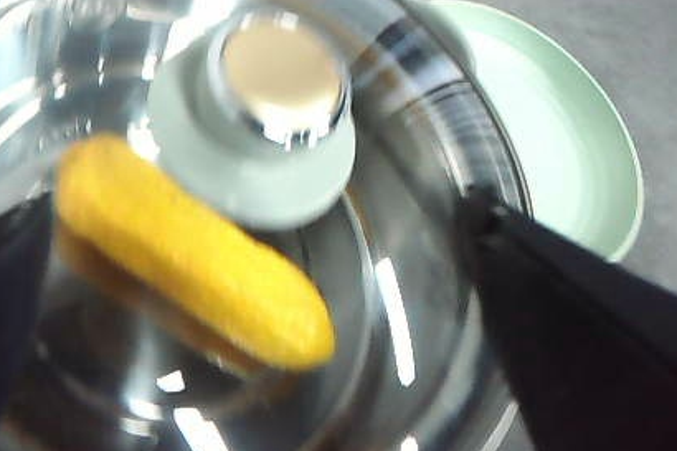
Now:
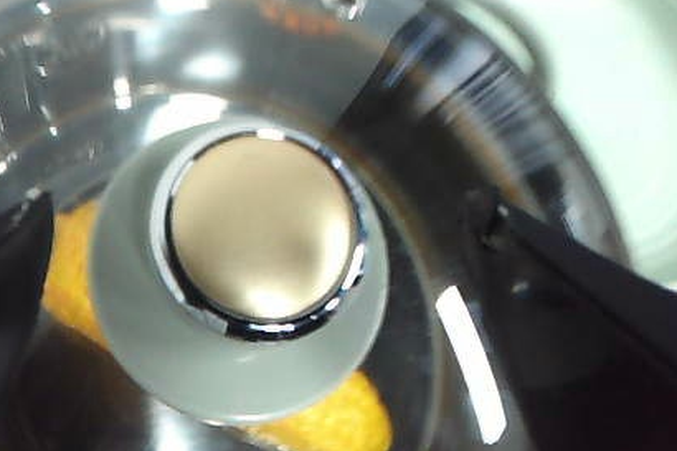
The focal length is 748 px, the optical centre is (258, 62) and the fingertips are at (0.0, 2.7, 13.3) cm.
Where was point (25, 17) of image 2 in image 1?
out of view
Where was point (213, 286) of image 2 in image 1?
[252, 104]
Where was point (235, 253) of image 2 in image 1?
[264, 88]
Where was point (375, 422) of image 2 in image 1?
[322, 325]
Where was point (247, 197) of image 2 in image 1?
[272, 58]
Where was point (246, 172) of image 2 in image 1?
[270, 44]
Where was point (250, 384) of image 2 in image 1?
[265, 194]
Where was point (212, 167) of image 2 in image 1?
[246, 38]
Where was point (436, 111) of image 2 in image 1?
[401, 112]
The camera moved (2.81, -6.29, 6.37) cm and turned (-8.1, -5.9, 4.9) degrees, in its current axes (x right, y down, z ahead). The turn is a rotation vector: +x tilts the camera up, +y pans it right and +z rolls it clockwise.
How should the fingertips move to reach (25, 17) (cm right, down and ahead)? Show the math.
Match in image 1: out of view, so can't triangulate
Depth ≈ 23.8 cm
Right of the camera = (x - centre x) × depth / focal length = (25 - 258) × 23.8 / 748 = -7.4 cm
Down from the camera = (y - centre y) × depth / focal length = (17 - 62) × 23.8 / 748 = -1.4 cm
From the fingertips = (right, down, depth) - fingertips = (-7.4, -1.4, 23.8) - (0.0, 2.7, 13.3) = (-7.4, -4.1, 10.5) cm
Between the fingers? no
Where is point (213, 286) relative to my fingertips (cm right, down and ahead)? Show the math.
Match in image 1: (252, 104)
Lens distortion: small
Without the rotation = (252, 104) rotated by (8.1, 5.9, -4.9) degrees = (328, -5)
Parallax in y = -5 - 286 = -291 px
Pixels from centre = -5 - 62 = -67 px
Depth = (focal length × move down - pixels from centre × move ahead) / parallax = (748 × (-6.29) - (-67) × 6.37) / (-291) = (-4704.92 - (-426.79)) / (-291) = -4278.13 / (-291) = 14.7 cm
Right of the camera = (x - centre x) × depth / focal length = (213 - 258) × 14.7 / 748 = -0.9 cm
Down from the camera = (y - centre y) × depth / focal length = (286 - 62) × 14.7 / 748 = 4.4 cm
From the fingertips = (right, down, depth) - fingertips = (-0.9, 4.4, 14.7) - (0.0, 2.7, 13.3) = (-0.9, 1.7, 1.4) cm
Between the fingers? no
